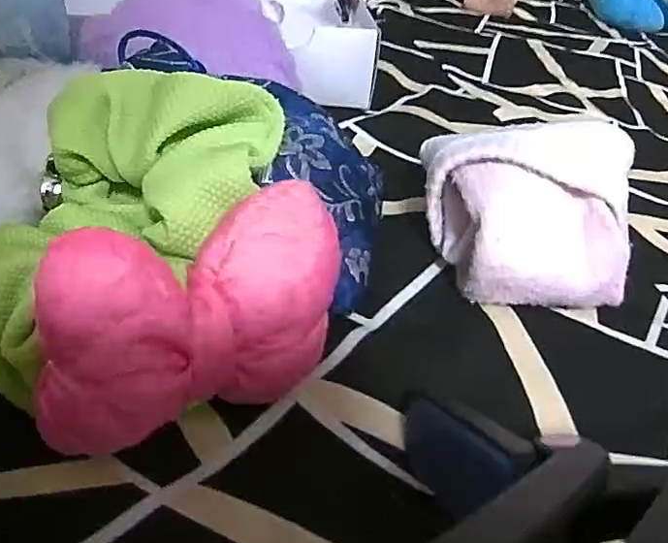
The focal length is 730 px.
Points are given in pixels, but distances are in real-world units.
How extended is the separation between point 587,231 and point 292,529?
116 mm

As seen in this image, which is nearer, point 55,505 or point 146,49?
point 55,505

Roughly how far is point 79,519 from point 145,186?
0.075m

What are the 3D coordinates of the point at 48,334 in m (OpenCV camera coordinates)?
(-0.051, 0.012, 0.122)

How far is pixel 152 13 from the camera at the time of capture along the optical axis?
0.790ft

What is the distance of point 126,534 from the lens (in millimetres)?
126

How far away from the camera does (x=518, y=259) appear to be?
7.53 inches

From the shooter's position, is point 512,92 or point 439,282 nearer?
point 439,282

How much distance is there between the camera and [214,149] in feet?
0.521

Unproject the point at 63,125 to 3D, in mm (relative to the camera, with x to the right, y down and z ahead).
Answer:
(-65, -36, 165)

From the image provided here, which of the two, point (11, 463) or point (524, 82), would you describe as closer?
point (11, 463)

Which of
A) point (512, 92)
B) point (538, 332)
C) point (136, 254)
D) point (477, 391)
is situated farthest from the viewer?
point (512, 92)

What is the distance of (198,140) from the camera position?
161 millimetres

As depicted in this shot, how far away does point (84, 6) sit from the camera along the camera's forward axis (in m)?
0.382

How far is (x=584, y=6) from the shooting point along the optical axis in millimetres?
559

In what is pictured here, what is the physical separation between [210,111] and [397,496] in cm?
9.6

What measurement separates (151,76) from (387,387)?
0.097 meters

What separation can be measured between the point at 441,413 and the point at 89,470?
0.232 ft

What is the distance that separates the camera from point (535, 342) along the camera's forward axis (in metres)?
0.196

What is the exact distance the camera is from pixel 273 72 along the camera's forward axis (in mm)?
250

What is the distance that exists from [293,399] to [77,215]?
0.066m

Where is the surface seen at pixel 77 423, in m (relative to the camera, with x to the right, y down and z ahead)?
(-0.047, 0.029, 0.128)

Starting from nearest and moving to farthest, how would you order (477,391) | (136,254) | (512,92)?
(136,254) < (477,391) < (512,92)
